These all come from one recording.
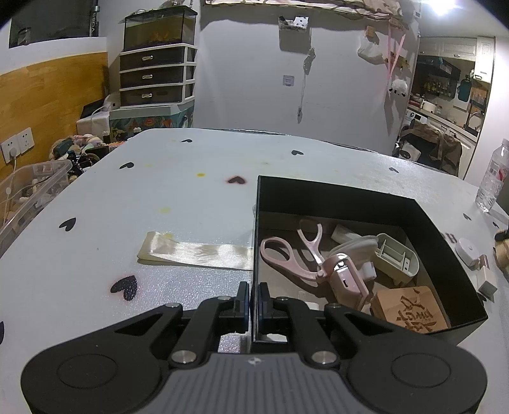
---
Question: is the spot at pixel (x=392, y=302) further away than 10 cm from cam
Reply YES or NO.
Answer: YES.

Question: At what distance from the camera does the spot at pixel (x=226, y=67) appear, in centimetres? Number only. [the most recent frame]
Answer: 96.1

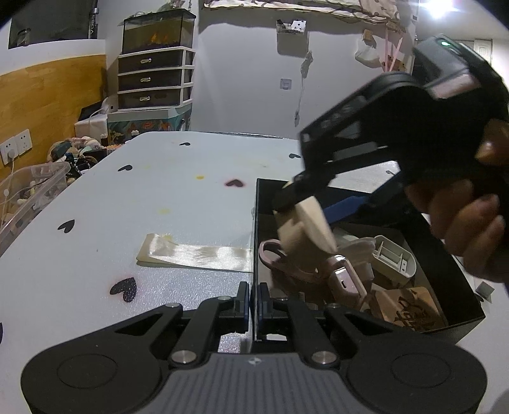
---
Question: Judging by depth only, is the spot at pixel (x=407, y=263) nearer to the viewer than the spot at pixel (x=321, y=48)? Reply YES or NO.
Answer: YES.

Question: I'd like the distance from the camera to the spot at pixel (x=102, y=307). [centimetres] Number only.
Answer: 17.6

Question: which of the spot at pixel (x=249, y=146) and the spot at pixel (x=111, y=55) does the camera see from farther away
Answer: spot at pixel (x=111, y=55)

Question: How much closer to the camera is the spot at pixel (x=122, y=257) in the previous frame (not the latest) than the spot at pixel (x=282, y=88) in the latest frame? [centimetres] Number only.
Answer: 79.2

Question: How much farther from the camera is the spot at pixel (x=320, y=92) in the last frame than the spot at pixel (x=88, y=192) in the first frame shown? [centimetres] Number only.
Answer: 69.5

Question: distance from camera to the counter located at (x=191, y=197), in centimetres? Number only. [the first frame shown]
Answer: 32.2

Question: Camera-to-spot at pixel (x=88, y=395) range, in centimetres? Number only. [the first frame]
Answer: 3.6

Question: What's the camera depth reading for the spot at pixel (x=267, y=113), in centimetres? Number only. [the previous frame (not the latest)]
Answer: 110.2

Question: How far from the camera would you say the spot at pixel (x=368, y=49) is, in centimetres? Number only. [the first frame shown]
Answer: 80.2

